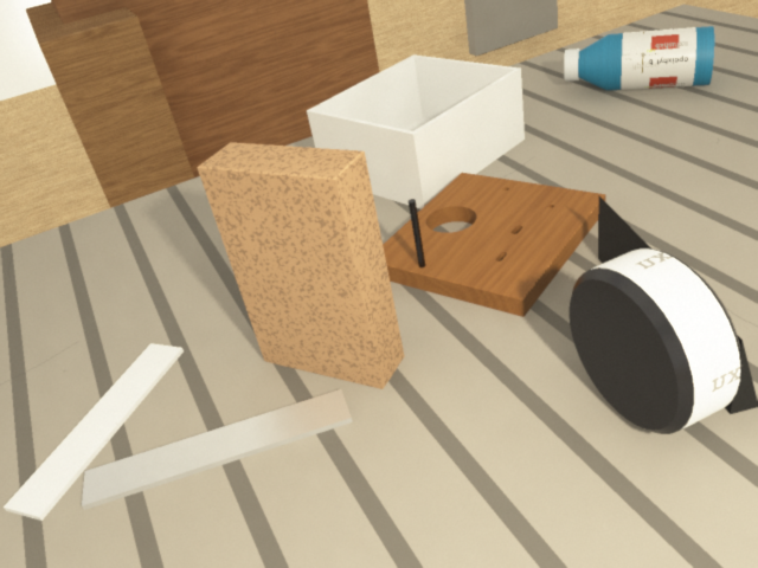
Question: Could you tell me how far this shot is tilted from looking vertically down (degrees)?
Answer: 55

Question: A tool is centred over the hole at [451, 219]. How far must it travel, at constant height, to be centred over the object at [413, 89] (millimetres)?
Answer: 137

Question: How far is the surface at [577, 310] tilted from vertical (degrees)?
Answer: 0

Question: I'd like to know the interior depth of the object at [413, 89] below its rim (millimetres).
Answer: 62

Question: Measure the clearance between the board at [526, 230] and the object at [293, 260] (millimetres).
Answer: 62

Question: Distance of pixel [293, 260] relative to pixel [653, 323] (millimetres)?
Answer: 181

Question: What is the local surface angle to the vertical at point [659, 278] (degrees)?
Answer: 81

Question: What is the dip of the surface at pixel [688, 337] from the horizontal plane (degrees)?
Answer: 48

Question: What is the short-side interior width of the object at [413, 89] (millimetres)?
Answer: 115

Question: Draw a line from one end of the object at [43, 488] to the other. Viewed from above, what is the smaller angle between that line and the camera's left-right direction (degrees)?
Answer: 69

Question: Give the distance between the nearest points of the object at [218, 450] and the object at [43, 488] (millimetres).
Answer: 5

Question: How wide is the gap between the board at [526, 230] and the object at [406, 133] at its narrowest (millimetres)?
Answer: 4

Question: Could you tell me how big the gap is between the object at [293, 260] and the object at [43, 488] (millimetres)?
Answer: 62

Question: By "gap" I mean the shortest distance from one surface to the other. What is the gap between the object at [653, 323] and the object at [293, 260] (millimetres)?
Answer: 97

